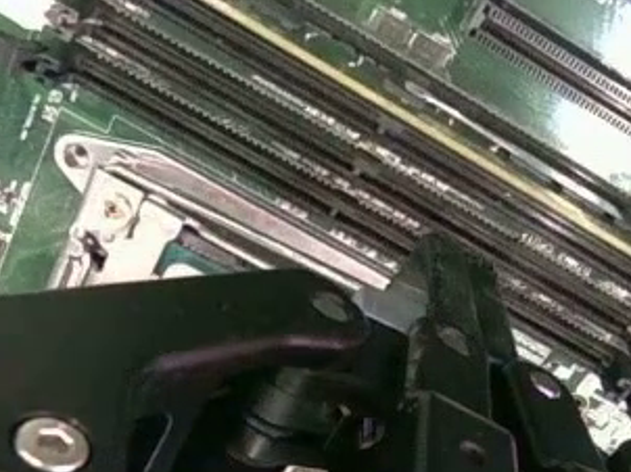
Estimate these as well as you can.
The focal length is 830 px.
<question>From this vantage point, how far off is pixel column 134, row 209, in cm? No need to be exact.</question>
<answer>18</answer>
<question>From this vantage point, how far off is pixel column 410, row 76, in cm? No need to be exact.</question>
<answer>17</answer>
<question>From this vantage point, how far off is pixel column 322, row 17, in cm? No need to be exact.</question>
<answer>17</answer>
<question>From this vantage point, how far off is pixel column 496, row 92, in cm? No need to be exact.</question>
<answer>17</answer>
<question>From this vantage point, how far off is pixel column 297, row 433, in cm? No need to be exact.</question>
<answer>11</answer>
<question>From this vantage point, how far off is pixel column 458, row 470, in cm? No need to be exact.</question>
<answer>8</answer>
